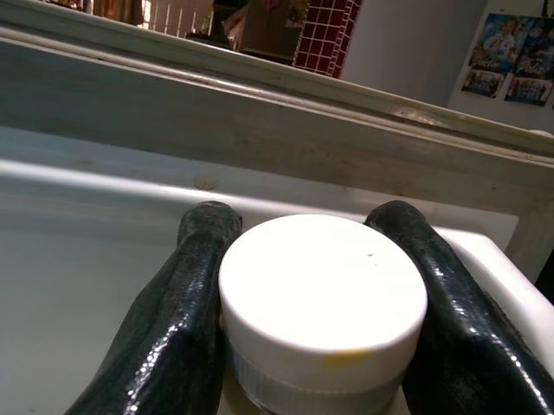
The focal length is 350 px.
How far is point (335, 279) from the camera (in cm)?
6.4
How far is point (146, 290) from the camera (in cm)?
6.4
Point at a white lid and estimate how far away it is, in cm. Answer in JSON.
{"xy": [321, 299], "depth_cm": 6.1}
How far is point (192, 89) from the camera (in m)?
0.109
